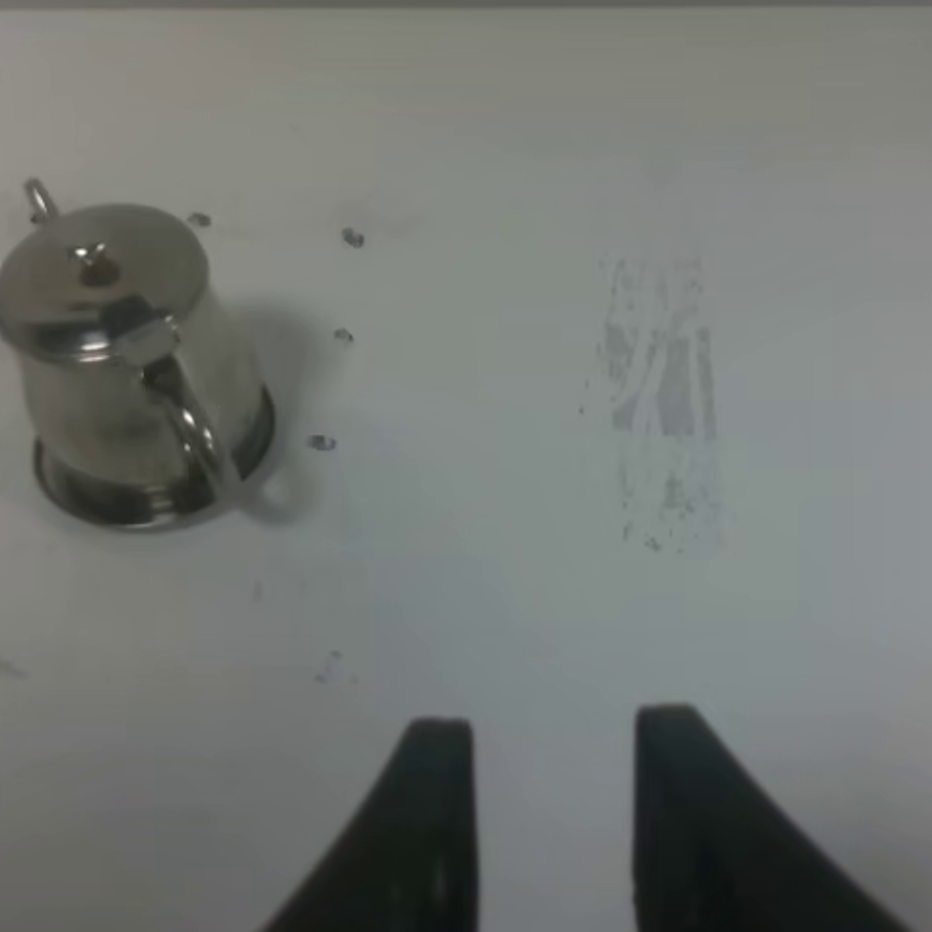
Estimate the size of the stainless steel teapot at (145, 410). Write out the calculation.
Real span ≈ 11.8 cm
Endpoints: (91, 207), (175, 520)
Apparent span = sqrt((175 - 91)^2 + (520 - 207)^2) = 324 px
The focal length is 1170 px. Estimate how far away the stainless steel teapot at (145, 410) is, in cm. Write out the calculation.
Depth = focal length * real span / apparent span = 1170 * 11.8 / 324 = 42.6 cm
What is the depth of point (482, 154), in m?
0.594
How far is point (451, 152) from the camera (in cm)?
59.6
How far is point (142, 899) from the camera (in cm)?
36.0
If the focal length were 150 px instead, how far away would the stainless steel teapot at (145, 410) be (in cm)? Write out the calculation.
Depth = focal length * real span / apparent span = 150 * 11.8 / 324 = 5.5 cm
